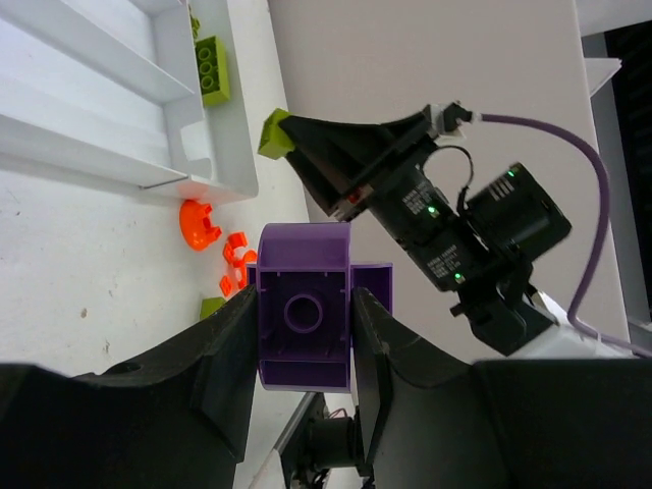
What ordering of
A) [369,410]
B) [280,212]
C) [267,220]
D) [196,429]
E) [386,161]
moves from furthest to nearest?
1. [280,212]
2. [267,220]
3. [386,161]
4. [369,410]
5. [196,429]

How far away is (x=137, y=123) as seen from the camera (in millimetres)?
304

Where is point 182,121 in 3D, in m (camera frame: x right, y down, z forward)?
(-0.123, -0.109, 0.336)

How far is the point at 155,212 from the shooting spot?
314 millimetres

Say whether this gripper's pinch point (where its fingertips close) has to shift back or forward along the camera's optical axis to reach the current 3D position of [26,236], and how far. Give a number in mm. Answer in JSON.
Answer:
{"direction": "forward", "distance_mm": 57}

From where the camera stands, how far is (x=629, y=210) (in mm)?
3535

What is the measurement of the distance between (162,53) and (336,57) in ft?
1.716

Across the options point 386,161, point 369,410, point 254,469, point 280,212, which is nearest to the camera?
point 369,410

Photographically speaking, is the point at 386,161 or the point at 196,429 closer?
the point at 196,429

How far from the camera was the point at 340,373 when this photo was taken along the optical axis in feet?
0.462

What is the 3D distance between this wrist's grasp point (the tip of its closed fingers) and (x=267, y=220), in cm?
41.6

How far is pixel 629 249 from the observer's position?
11.686 ft

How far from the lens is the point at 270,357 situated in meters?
0.138

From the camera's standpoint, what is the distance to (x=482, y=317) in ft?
1.141

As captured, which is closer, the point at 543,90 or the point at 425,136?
the point at 425,136

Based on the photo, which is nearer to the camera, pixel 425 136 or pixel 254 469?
pixel 425 136

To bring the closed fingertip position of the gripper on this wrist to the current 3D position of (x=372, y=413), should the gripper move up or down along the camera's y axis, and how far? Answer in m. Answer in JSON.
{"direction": "down", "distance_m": 0.020}

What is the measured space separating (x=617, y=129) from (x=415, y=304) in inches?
149.06

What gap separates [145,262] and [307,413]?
35.2 centimetres

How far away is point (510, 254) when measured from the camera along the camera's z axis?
318mm

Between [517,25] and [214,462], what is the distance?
0.859 m

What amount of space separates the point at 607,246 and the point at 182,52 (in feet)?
2.589

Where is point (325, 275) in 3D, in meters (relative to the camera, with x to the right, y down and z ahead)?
(-0.001, 0.009, 0.143)

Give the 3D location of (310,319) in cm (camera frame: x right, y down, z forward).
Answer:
(-0.7, 2.5, 14.4)

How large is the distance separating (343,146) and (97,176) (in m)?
0.179

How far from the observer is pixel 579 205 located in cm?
73.1

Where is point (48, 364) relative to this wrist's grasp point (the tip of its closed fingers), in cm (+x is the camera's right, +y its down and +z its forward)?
(-14.0, 4.3, 5.6)
